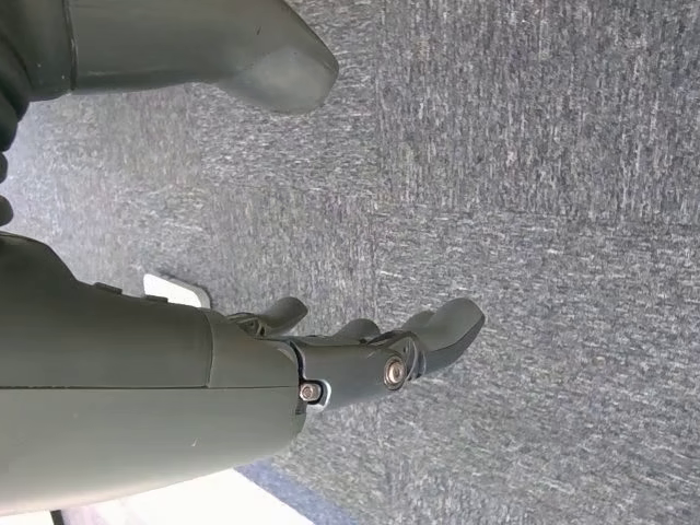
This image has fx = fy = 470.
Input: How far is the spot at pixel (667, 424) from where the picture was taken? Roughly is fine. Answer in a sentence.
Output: The spot at pixel (667, 424) sits 47 centimetres from the camera.
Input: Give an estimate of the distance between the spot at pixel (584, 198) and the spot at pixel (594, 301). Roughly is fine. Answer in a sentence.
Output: distance from the spot at pixel (584, 198) to the spot at pixel (594, 301) is roughly 11 centimetres
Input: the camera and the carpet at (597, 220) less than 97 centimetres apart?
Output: yes
